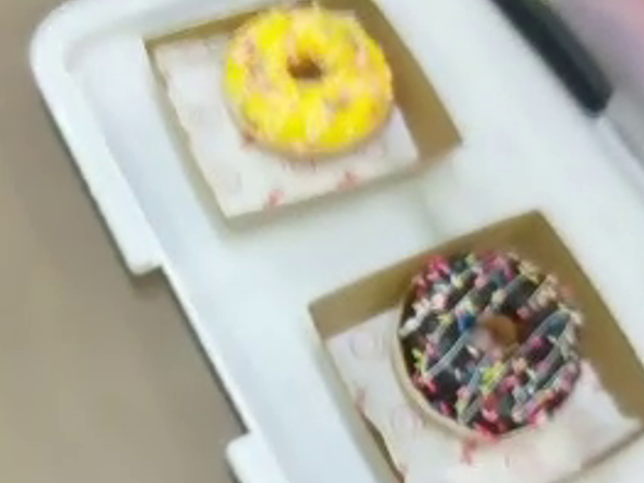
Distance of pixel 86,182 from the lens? 45.4 centimeters
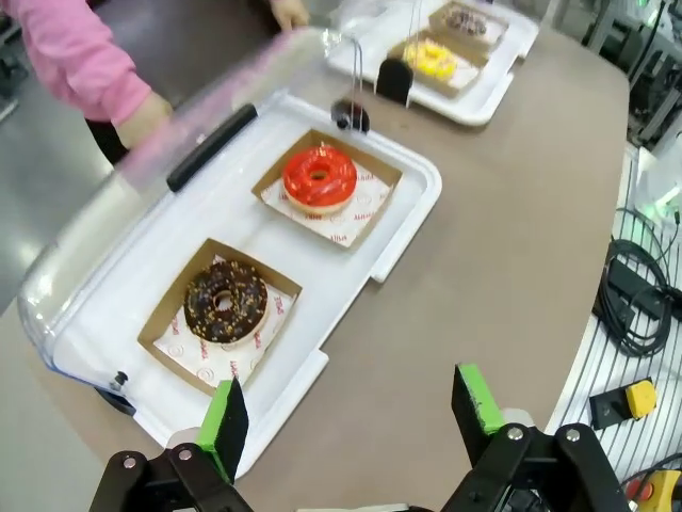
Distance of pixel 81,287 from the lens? 24.5 centimeters
